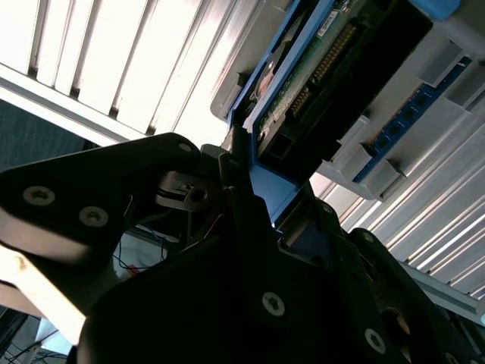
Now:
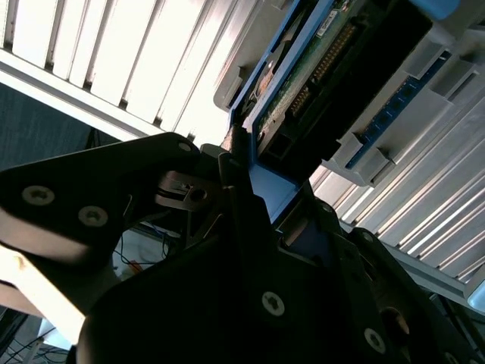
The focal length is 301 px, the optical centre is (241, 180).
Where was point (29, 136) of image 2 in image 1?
[25, 139]
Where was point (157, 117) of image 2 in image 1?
[150, 127]
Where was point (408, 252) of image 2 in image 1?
[418, 268]
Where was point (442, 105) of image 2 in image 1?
[457, 115]
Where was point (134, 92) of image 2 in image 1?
[125, 100]
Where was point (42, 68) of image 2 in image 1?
[25, 74]
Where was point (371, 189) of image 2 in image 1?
[379, 202]
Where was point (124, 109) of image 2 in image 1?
[115, 118]
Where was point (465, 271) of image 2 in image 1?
[477, 287]
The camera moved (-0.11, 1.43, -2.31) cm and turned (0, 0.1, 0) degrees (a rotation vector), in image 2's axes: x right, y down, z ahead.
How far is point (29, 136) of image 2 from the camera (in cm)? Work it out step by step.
Same point in image 1: (25, 139)
Lens distortion: small
Without the rotation = (25, 139) rotated by (0, -0.1, 0) degrees = (24, 139)
Shift in x = 24 - 29 = -5 px, too small to triangulate
Estimated depth ≈ 117.2 cm
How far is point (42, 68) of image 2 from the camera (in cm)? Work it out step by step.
Same point in image 1: (25, 74)
Lens distortion: small
Without the rotation = (25, 74) rotated by (0, -0.1, 0) degrees = (24, 74)
Shift in x = 24 - 42 = -18 px
Pixels from centre = 24 - 241 = -217 px
Depth = (focal length × move right - pixels from centre × move ahead) / shift = (301 × (-0.11) - (-217) × (-2.31)) / (-18) = (-33.11 - 501.27) / (-18) = -534.38 / (-18) = 29.7 cm
